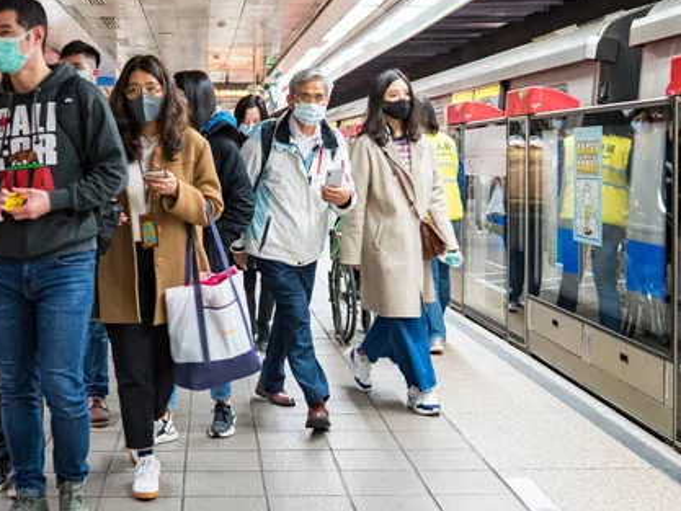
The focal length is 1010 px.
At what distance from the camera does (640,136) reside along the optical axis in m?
4.64

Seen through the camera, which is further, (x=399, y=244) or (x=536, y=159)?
(x=536, y=159)

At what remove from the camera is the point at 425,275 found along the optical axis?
4.96 m

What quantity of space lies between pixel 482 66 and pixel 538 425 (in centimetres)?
525

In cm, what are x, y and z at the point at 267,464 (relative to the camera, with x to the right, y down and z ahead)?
(-28, 80, 392)

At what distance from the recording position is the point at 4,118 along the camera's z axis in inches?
121

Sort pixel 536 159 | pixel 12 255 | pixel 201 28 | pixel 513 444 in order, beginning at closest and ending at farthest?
pixel 12 255, pixel 513 444, pixel 536 159, pixel 201 28

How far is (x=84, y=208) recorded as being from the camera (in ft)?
9.79

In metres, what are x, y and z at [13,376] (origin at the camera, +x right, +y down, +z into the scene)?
(-1.00, 0.37, 3.12)

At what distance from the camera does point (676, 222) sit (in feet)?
13.6

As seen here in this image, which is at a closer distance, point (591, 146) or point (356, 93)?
point (591, 146)

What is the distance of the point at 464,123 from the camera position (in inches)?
305

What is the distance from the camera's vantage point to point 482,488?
362 centimetres

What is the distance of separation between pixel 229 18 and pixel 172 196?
10929 mm

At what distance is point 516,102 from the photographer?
20.8 ft

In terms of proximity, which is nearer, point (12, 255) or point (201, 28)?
point (12, 255)

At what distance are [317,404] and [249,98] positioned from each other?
9.78ft

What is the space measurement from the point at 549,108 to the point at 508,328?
157cm

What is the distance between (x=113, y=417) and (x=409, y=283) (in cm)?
149

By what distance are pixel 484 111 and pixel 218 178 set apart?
3.88 meters

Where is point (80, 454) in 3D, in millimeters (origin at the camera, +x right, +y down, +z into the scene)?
(-797, 611, 3138)

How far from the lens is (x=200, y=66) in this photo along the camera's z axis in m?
21.5

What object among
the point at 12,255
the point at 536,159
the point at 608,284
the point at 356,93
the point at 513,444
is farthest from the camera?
the point at 356,93
